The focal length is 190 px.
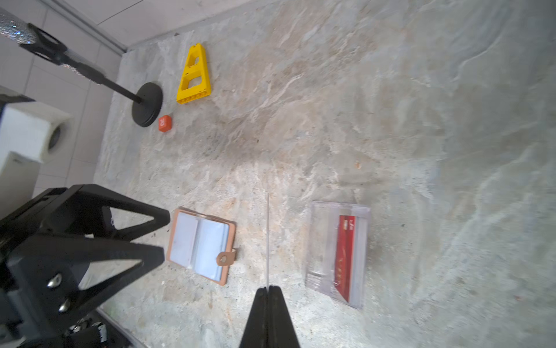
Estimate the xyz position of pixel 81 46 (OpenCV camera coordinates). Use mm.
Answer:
(-587, -421, 617)

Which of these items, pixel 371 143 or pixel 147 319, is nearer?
pixel 371 143

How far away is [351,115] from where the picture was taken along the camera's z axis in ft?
0.98

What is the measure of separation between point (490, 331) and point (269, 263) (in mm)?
263

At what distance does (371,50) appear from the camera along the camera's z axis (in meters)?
0.30

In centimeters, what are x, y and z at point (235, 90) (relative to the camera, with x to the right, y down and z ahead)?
(-7.0, -19.4, 41.5)

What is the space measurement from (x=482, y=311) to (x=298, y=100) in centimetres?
34.7

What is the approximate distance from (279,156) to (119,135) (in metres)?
0.56

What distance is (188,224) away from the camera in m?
0.41

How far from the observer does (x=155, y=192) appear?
486 mm

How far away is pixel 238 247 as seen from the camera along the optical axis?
1.167ft

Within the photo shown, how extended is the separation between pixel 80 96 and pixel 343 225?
0.86 metres

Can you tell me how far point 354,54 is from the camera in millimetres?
311

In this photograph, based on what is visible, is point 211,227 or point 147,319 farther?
point 147,319

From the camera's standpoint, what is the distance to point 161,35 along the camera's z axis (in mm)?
584

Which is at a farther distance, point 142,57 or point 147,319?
point 142,57

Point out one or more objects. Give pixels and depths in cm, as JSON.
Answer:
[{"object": "orange tag", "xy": [165, 122], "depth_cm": 48.6}]

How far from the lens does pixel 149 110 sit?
0.53 metres
